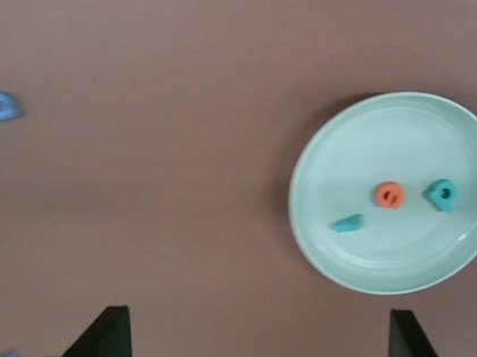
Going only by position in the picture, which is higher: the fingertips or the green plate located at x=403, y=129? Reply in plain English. In the picture, the green plate located at x=403, y=129 appears higher than the fingertips.
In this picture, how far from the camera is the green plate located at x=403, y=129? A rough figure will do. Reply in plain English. From the lens, the green plate located at x=403, y=129 is about 399 millimetres away.
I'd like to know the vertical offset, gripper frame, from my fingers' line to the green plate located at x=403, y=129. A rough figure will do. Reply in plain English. In the gripper's frame, the green plate located at x=403, y=129 sits relative to its pointing line, up or down, at 59 millimetres up.
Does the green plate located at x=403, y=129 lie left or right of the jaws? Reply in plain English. For alignment with the green plate located at x=403, y=129, the direction of travel is right.
